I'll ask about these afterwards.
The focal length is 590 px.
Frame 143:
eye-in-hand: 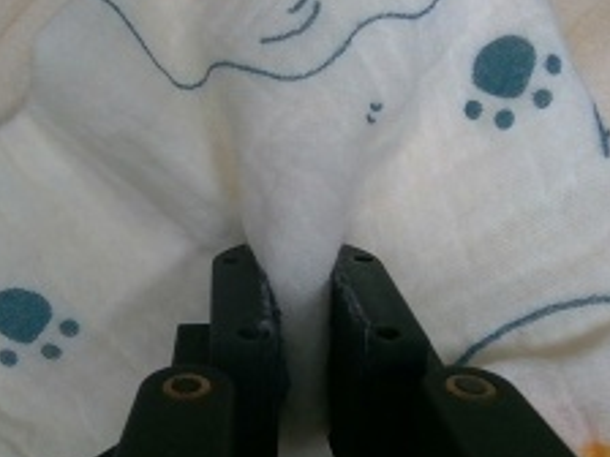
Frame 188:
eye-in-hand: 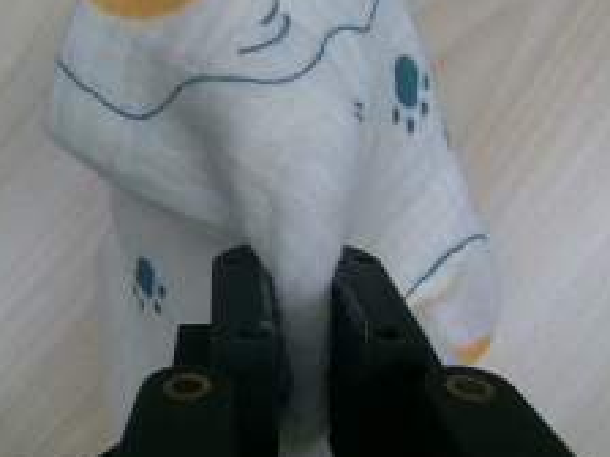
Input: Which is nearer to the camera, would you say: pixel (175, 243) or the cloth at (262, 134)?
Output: The cloth at (262, 134)
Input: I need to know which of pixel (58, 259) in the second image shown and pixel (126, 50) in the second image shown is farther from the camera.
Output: Pixel (58, 259) in the second image shown
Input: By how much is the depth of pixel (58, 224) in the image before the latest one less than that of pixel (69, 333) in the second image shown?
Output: 10.8 centimeters
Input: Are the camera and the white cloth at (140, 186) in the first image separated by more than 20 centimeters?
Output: No
